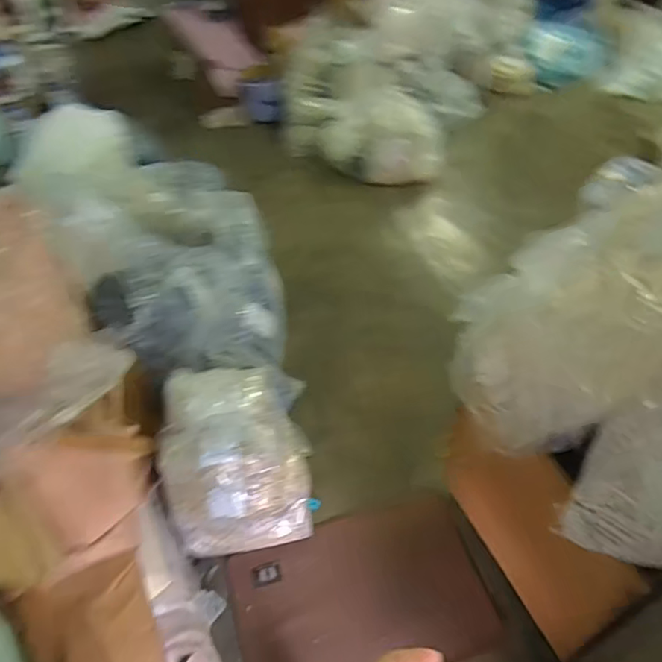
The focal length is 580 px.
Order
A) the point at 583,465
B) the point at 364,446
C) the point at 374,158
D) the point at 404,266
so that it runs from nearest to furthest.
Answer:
the point at 583,465
the point at 364,446
the point at 404,266
the point at 374,158

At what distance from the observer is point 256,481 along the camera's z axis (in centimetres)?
119.9

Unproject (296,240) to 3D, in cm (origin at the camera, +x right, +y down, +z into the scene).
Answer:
(-11.9, -31.1, 197.4)

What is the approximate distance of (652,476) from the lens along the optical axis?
2.385 ft

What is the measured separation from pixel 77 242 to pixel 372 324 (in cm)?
84.8

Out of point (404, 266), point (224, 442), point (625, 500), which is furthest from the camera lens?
point (404, 266)

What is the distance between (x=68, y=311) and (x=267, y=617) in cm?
83.3

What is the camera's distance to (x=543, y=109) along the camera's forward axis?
252.9cm

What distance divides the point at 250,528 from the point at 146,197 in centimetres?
112.7

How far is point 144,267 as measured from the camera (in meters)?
1.426

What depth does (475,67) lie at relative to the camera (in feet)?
8.506

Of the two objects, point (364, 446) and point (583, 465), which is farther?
point (364, 446)

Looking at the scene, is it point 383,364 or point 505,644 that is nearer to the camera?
point 505,644

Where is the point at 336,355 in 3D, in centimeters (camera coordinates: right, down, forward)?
(1.6, 7.3, 168.7)

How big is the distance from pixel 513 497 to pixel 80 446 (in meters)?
0.882

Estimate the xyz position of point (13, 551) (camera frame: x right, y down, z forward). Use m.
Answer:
(-0.589, 0.409, 1.062)

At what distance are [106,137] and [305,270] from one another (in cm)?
83.4

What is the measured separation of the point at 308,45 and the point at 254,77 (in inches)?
13.89

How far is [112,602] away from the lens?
1160 mm

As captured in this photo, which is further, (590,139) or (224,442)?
(590,139)

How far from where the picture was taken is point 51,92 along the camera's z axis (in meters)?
2.335

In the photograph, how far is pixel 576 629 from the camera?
1.107 metres

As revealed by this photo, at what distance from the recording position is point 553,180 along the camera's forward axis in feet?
7.207
